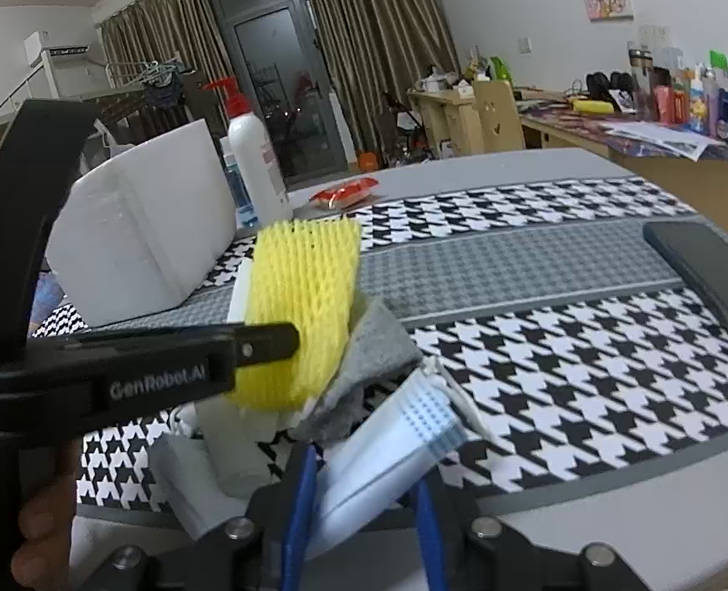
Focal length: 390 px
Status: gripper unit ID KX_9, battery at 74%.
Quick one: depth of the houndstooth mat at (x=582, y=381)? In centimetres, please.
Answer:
16.6
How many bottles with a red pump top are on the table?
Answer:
There is one bottle with a red pump top.
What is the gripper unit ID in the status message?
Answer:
The gripper unit ID is KX_9.
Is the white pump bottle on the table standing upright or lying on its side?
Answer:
The white pump bottle is standing upright.
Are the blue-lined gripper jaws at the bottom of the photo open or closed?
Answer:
They are open.
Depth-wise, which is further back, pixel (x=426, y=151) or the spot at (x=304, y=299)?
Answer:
pixel (x=426, y=151)
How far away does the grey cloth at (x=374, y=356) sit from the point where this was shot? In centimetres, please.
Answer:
18.0
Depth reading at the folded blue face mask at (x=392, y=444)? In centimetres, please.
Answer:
9.3
